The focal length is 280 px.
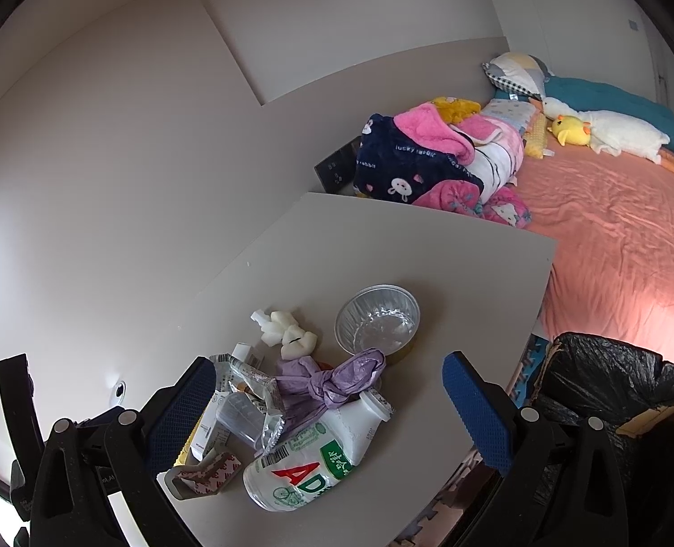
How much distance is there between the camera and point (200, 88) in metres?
0.360

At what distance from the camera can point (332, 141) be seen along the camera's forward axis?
59.5cm

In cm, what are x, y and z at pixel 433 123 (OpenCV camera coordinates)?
(19.2, -29.6, 46.3)

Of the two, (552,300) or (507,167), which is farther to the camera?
(507,167)

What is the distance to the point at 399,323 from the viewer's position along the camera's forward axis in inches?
10.94

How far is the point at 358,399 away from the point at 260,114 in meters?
0.513

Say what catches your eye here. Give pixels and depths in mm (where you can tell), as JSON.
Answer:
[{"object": "pink sheet", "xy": [607, 230]}, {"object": "white AD bottle", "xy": [315, 458], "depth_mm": 179}, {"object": "black-lined trash bin", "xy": [607, 391]}]

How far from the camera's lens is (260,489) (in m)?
0.161

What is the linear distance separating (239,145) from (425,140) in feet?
1.198

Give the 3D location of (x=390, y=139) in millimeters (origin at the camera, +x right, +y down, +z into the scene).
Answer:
(113, -281, 521)

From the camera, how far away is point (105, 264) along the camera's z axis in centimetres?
34.2

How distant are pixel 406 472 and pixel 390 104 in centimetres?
83.9

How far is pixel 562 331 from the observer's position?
591mm

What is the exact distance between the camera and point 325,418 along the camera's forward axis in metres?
0.200

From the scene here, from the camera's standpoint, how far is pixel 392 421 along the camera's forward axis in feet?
0.687

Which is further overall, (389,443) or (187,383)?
(389,443)

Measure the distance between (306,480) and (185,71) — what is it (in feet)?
1.925

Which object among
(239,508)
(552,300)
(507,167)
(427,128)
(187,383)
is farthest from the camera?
(507,167)
